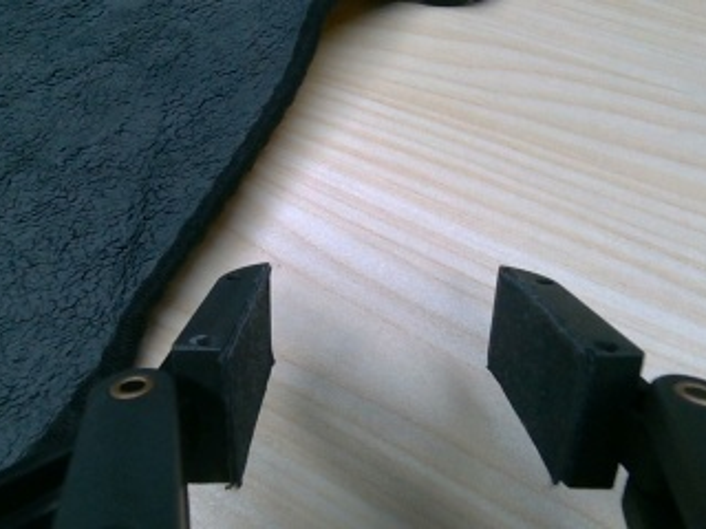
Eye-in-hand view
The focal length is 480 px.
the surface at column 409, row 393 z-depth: 11.8 centimeters
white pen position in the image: Not in view
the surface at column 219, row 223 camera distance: 14.2 centimeters
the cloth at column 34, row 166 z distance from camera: 14.9 centimeters
